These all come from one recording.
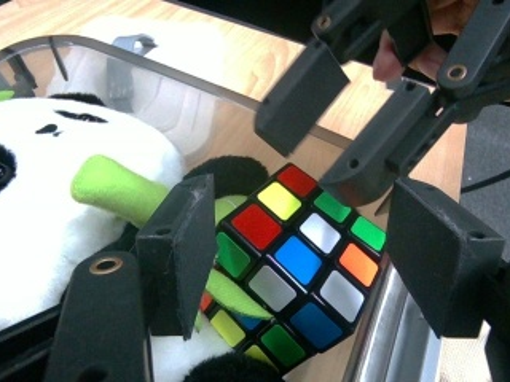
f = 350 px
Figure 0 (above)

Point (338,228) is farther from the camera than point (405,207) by 5.0 cm.
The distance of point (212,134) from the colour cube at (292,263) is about 10.2 cm.
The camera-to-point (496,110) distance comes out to 145.6 cm.
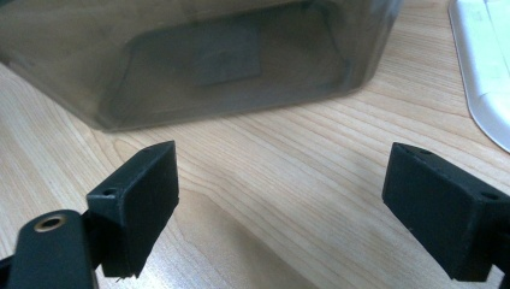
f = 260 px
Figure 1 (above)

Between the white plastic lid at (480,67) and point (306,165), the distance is 11.1 cm.
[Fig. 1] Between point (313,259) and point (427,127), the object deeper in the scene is point (427,127).
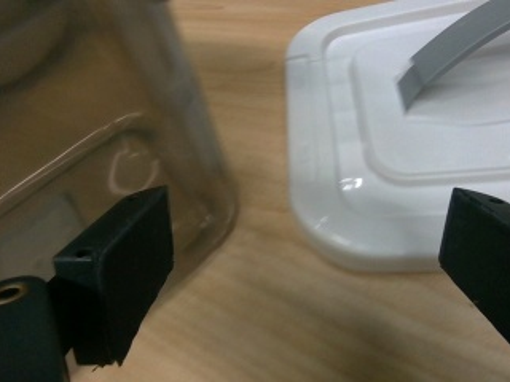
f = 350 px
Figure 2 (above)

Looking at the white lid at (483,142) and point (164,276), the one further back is the white lid at (483,142).
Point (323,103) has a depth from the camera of 18.3 cm.
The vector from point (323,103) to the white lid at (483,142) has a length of 7.8 cm.
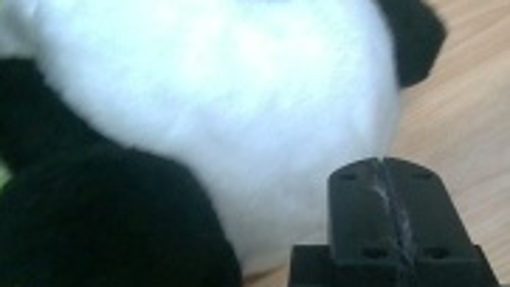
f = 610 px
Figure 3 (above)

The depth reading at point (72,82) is 14.6 cm.
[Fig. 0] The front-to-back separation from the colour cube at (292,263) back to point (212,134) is 7.2 cm.
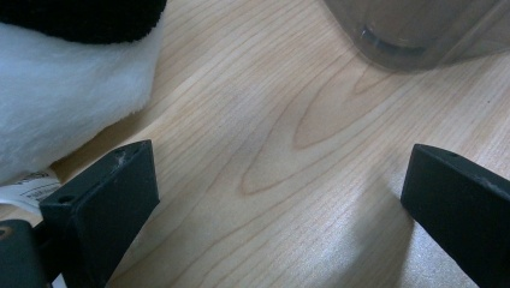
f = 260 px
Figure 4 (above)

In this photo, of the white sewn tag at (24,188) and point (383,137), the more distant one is point (383,137).
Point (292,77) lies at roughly 12.1 cm from the camera.
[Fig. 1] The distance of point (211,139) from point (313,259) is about 8.7 cm.
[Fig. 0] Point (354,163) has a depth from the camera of 8.7 cm.
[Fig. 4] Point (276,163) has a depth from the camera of 10.2 cm.
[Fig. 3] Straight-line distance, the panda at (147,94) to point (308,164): 4.2 cm.
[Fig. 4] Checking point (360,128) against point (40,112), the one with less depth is point (40,112).
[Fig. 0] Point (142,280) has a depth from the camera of 7.4 cm.
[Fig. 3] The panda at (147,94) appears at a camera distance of 14.4 cm.
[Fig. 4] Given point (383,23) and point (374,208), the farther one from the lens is point (383,23).
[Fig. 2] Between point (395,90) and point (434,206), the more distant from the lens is point (395,90).
